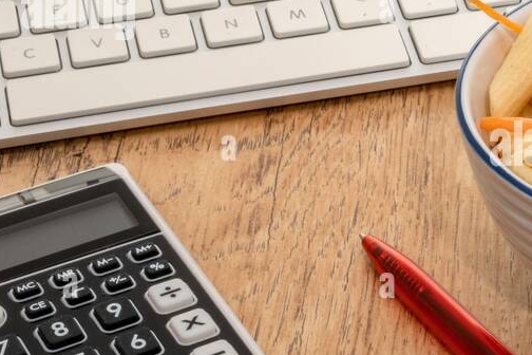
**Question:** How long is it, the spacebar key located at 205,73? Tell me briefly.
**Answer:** Probably 11.1 cm.

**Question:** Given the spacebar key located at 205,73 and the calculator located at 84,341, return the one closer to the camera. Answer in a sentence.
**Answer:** The calculator is closest.

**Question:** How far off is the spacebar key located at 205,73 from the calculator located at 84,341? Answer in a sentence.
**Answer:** I'd say 11.6 cm.

